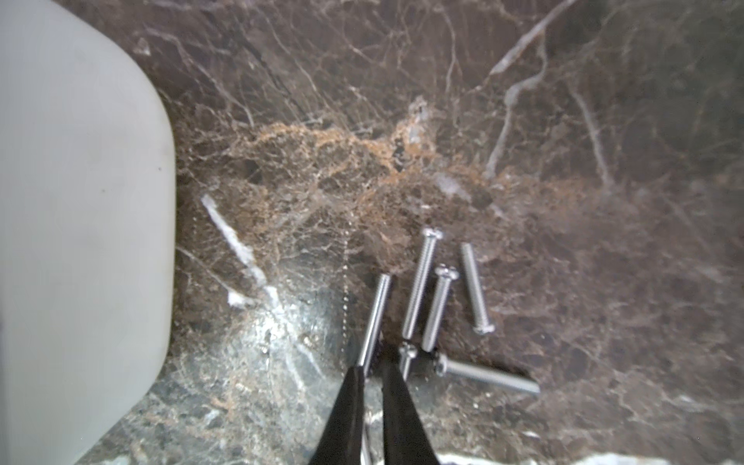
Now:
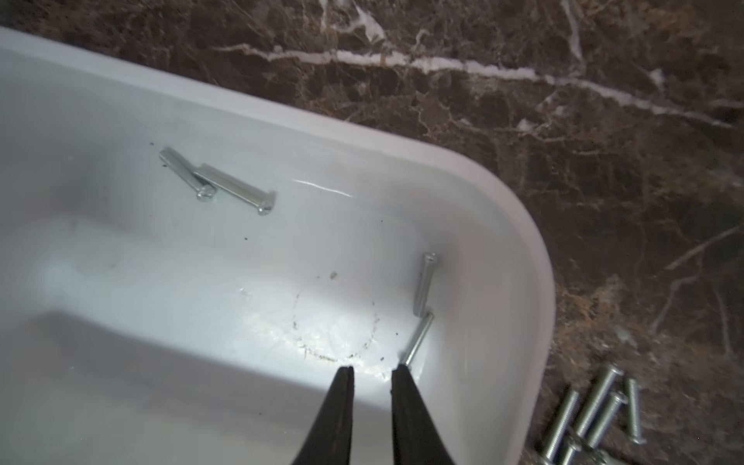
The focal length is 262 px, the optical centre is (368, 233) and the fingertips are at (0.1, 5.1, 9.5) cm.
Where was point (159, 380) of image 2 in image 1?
out of view
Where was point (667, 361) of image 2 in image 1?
[518, 214]
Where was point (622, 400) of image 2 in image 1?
[448, 274]
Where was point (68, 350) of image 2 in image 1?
out of view
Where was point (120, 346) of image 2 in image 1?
out of view
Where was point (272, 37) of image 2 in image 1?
out of view
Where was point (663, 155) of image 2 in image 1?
out of view
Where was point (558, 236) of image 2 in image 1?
[326, 55]
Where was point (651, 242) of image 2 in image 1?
[463, 35]
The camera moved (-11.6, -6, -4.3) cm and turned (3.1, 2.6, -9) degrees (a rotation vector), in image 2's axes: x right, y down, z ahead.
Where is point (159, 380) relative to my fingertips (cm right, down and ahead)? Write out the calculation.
Same point in image 1: out of view, so can't triangulate
Estimated depth ≈ 14.3 cm
Right of the camera ≈ -11.5 cm
Down from the camera ≈ 7.5 cm
Offset = (right, down, depth) − fingertips = (-11.5, 7.5, 14.3) − (0.1, 5.1, 9.5) = (-11.6, 2.4, 4.8) cm
Is that point where the fingertips would close? no
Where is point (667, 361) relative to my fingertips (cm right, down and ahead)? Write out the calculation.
Same point in image 1: (518, 214)
Lens distortion: small
With the camera's turn undone = (518, 214) rotated by (-3.1, -2.6, 9) degrees = (503, 251)
Disparity in x = 503 − 667 = -164 px
Pixels from centre = 503 − 368 = 135 px
Depth = (focal length × move right − pixels from centre × move ahead) ÷ disparity = (262 × (-11.6) − 135 × (-4.3)) ÷ (-164) = (-3039.2 − (-580.5)) ÷ (-164) = -2458.7 ÷ (-164) = 15.0 cm
Right of the camera ≈ 17.2 cm
Down from the camera ≈ 6.9 cm
Offset = (right, down, depth) − fingertips = (17.2, 6.9, 15.0) − (0.1, 5.1, 9.5) = (17.1, 1.8, 5.5) cm
Is that point where the fingertips would close? no
